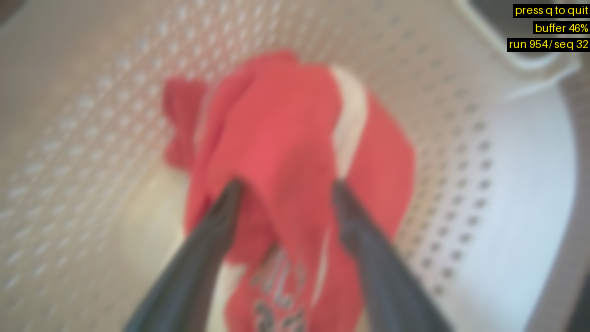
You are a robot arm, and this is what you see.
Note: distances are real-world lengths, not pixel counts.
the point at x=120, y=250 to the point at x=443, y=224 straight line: 25.1 centimetres
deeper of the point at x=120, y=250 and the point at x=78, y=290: The point at x=120, y=250
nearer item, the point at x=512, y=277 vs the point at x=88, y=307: The point at x=512, y=277
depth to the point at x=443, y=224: 16.2 centimetres
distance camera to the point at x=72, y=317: 13.4 centimetres
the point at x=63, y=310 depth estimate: 13.1 centimetres
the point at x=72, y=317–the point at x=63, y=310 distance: 0.7 centimetres
